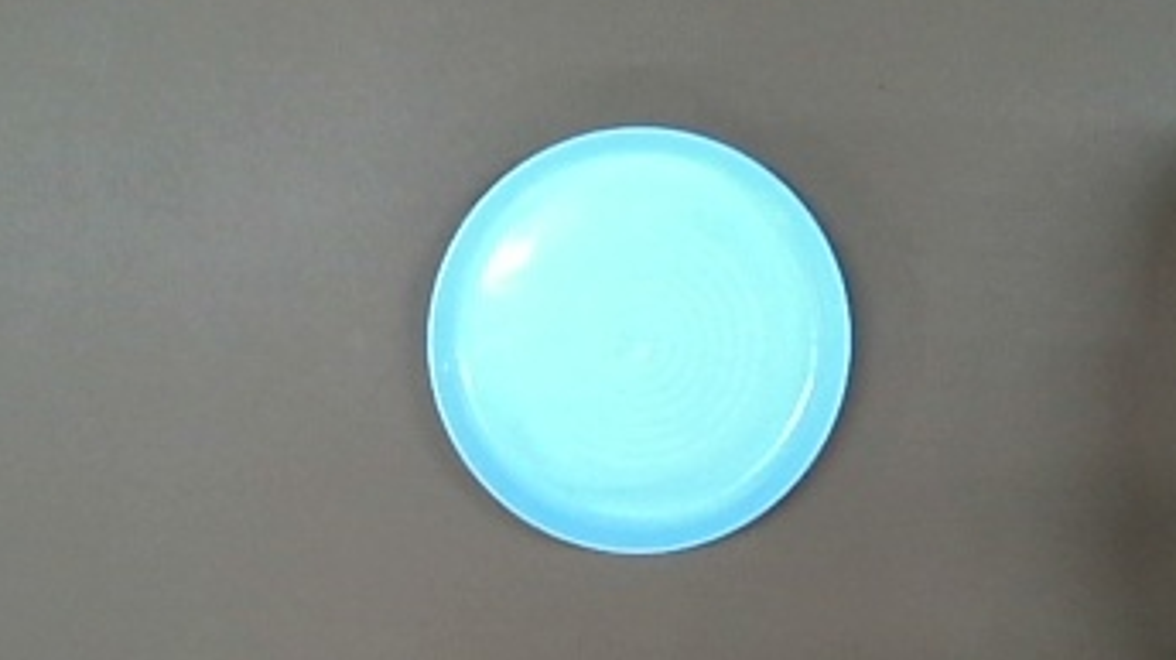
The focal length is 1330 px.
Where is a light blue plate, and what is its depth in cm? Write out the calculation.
Pixel: (640, 302)
Opposite edges: (639, 128), (639, 552)
Size in the image = 552 - 128 = 424 px
Physical size: about 18.7 cm
Depth = focal length * physical size / size in the image = 1330 * 18.7 / 424 = 58.7 cm
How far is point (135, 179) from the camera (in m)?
0.600
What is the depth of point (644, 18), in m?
0.581
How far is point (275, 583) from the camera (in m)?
0.624
